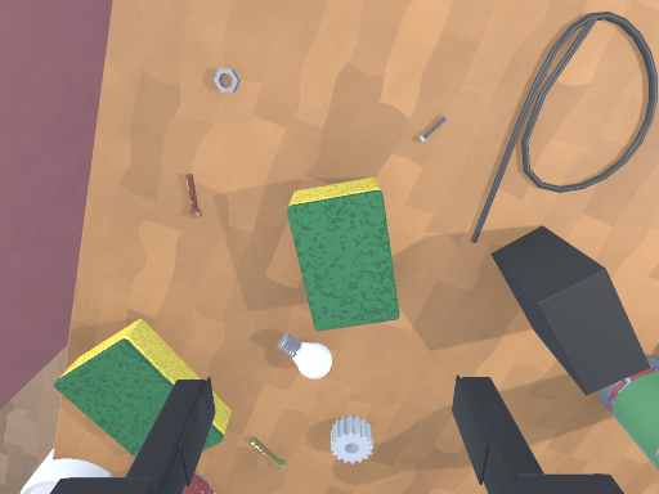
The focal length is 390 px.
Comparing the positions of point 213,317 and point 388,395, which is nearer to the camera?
point 213,317

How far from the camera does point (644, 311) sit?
300 millimetres

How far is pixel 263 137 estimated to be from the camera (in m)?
0.256

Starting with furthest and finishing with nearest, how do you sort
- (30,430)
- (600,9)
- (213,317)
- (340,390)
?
(30,430)
(340,390)
(213,317)
(600,9)

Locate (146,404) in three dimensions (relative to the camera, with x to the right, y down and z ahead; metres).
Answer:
(-0.141, 0.121, 0.302)

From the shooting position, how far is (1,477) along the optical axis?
4.797 ft

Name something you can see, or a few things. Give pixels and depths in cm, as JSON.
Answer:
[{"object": "sponge", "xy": [344, 254], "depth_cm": 24.2}, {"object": "gear", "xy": [352, 439], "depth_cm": 33.0}, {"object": "nut", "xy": [219, 80], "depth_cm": 23.8}, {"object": "bulb", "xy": [308, 355], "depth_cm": 29.5}, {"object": "bolt", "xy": [431, 130], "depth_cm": 25.0}, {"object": "box", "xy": [572, 309], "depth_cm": 21.9}]

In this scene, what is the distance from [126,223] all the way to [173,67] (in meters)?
0.112

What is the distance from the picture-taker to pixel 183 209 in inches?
10.86

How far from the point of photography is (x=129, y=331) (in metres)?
0.294

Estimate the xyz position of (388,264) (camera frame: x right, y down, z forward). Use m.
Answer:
(0.036, 0.011, 0.244)

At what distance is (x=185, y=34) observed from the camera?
0.234m

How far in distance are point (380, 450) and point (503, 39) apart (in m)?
0.340

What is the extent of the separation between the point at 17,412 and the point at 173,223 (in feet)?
5.034

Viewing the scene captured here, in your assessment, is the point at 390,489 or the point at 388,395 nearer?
the point at 388,395

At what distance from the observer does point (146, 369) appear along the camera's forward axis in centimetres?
28.9

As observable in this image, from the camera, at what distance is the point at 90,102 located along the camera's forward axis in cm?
81.4

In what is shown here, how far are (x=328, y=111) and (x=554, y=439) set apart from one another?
13.48 inches
